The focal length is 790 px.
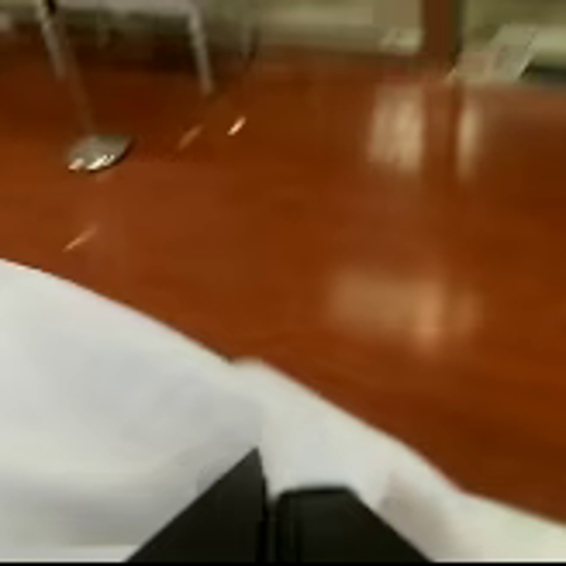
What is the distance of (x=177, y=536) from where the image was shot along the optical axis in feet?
0.455

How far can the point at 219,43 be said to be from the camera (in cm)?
108.1

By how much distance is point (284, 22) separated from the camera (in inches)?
42.39

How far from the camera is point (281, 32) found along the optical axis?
107.6 cm

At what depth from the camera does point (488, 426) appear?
571mm

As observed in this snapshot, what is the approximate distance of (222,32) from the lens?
1.085 metres
